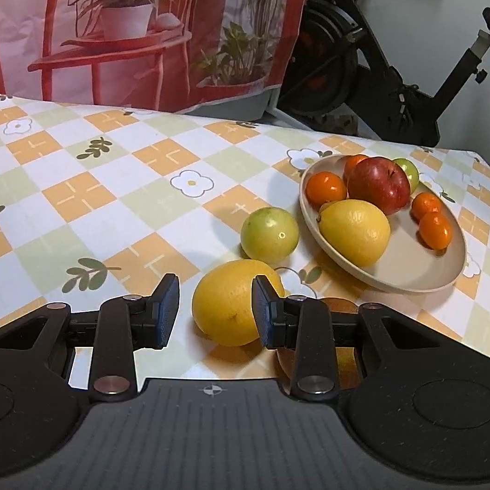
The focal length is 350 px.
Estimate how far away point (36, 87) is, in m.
0.679
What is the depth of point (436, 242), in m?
0.307
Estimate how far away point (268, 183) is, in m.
0.375
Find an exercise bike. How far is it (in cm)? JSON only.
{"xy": [327, 77], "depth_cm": 127.8}
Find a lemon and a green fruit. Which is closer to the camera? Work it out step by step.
Lemon: at (221, 298), depth ≈ 20.2 cm
Green fruit: at (270, 234), depth ≈ 26.8 cm
Compare the depths: 20.2 < 26.8
Closer to the camera: lemon
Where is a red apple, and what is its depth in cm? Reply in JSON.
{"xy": [378, 181], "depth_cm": 30.5}
